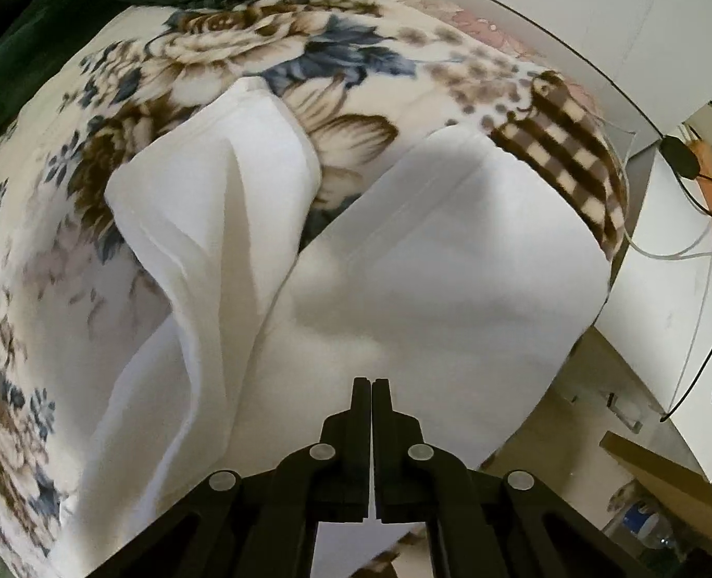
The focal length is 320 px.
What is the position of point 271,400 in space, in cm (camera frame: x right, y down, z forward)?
(-5.4, 6.9, 18.7)

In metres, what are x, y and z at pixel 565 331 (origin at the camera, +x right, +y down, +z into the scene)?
(0.146, 0.028, 0.187)

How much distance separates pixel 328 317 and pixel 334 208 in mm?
76

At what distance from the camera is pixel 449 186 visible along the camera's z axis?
207 mm

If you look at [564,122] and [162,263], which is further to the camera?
[564,122]

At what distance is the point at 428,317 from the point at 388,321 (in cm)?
2.5

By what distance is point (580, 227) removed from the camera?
0.637 feet

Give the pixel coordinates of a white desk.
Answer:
(685,327)

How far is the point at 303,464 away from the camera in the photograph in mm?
69

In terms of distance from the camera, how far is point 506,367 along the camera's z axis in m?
0.185

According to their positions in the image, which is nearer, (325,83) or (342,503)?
(342,503)

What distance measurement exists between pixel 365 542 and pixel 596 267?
0.898ft

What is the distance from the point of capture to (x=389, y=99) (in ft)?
0.723

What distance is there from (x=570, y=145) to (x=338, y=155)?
19.3cm

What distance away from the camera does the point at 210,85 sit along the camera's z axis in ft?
0.764

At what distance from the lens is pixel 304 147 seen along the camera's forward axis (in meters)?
0.203

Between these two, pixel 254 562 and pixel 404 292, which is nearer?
pixel 254 562

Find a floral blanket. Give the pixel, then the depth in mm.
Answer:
[227,66], 234 mm

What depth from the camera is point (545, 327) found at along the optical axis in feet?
0.617
